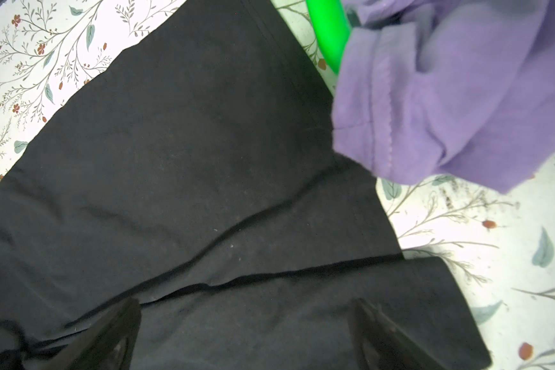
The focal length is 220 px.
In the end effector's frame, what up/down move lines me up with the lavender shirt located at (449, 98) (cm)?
8.0 cm up
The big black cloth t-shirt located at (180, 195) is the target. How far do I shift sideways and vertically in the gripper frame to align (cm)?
6.8 cm to the left; 2.5 cm down
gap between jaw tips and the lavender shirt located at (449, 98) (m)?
0.105 m
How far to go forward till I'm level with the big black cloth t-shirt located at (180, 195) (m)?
0.143 m
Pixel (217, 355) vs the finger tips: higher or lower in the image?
lower
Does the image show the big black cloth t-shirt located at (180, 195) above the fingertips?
yes
